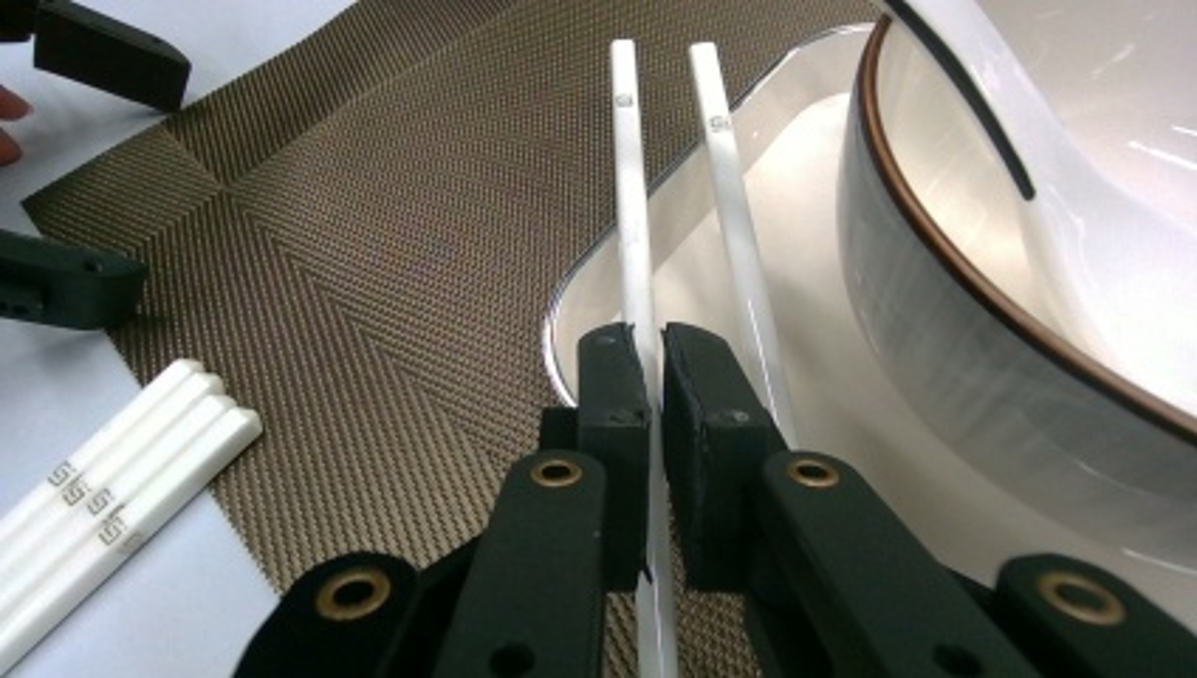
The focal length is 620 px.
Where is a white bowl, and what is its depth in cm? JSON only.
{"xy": [1062, 430], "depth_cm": 6.8}
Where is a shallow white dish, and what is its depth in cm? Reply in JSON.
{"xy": [975, 524], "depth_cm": 11.6}
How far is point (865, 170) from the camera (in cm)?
8.4
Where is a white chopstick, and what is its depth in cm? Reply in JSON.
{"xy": [758, 329], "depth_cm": 10.3}
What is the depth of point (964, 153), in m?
0.109
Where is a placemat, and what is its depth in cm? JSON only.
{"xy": [359, 210], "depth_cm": 18.0}
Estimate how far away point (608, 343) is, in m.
0.094
